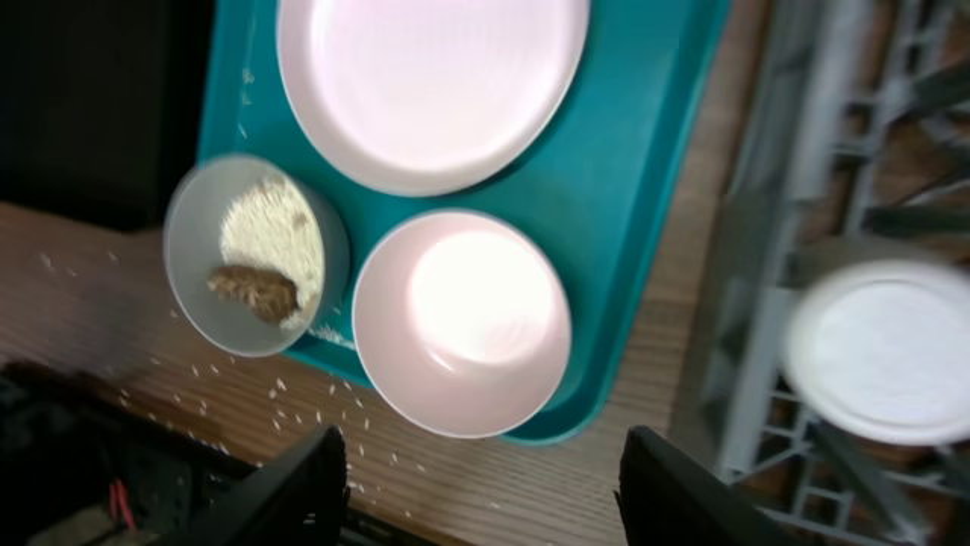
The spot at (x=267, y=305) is 28 mm above the table.
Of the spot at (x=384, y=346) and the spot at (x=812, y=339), the spot at (x=384, y=346) is lower.
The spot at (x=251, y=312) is 24 mm above the table.
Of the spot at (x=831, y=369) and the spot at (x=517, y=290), the spot at (x=831, y=369) is higher.
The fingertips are 196 mm off the table.
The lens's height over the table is 282 mm.
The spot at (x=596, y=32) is 0 mm above the table.
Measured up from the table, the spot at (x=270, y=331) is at 26 mm.
